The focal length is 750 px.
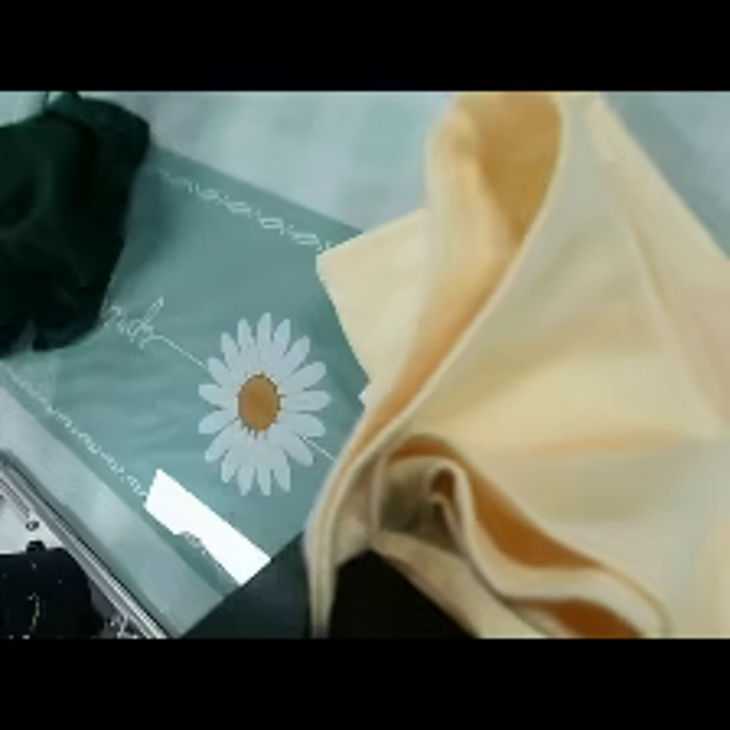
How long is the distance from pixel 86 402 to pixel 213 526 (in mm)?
181

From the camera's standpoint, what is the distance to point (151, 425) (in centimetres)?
58.2

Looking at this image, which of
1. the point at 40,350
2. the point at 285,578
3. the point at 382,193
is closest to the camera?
the point at 285,578

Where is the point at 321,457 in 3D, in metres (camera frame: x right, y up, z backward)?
(0.003, -0.033, -0.474)

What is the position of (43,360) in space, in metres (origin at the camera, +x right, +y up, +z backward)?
(-0.247, 0.041, -0.676)

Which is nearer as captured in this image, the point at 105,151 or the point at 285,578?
the point at 285,578

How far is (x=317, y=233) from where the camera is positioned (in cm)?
48.2

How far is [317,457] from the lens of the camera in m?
0.476

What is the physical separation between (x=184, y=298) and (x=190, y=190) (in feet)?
0.267

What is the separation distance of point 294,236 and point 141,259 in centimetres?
15.9

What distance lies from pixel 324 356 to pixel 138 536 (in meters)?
0.231

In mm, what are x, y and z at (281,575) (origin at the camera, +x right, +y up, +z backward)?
(-8, -36, -160)

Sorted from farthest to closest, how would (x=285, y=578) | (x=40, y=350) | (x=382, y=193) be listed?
(x=40, y=350) → (x=382, y=193) → (x=285, y=578)

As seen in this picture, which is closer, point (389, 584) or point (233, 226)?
point (389, 584)

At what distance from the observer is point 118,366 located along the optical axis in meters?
0.608

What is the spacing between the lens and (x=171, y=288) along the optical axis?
22.43 inches

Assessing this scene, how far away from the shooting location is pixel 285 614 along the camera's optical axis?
141 millimetres

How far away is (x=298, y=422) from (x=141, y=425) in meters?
0.162

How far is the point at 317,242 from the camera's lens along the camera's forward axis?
481 mm

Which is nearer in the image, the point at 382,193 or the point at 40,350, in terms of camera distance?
the point at 382,193

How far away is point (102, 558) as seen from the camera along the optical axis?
621 millimetres

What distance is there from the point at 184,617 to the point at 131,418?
0.161m

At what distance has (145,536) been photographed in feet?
1.925
